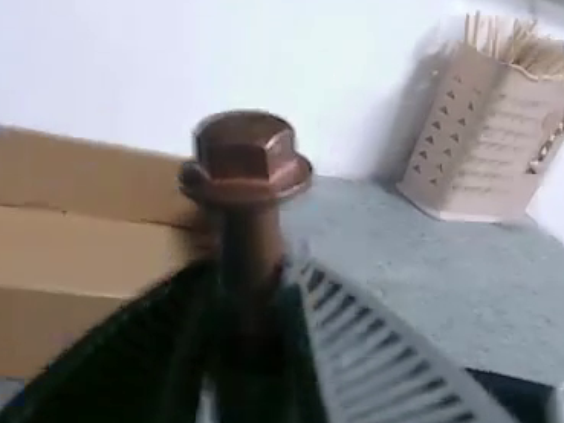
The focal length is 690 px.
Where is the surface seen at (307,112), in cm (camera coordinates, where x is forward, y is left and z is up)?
(57.2, -2.2, 8.3)

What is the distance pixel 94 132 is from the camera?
1.610ft

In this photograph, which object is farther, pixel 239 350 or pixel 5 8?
pixel 5 8

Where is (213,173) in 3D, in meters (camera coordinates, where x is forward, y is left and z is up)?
(0.111, 0.011, 0.006)

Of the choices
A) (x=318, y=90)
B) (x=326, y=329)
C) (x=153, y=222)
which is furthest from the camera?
(x=318, y=90)

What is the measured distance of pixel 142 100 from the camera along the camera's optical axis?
0.49m

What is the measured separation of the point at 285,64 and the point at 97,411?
467mm

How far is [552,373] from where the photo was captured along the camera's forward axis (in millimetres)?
463

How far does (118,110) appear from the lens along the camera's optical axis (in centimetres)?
49.1

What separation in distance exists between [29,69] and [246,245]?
37.8 centimetres

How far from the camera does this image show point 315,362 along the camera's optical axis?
98 mm

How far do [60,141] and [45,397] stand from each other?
0.33 metres

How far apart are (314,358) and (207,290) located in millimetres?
27

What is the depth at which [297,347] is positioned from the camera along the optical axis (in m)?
0.10

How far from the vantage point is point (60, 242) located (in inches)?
15.18

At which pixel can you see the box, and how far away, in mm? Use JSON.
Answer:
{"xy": [71, 237], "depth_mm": 394}

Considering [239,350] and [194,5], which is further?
[194,5]

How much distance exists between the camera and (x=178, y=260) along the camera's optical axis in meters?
0.41

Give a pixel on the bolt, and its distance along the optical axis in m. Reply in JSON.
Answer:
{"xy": [242, 196], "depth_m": 0.110}
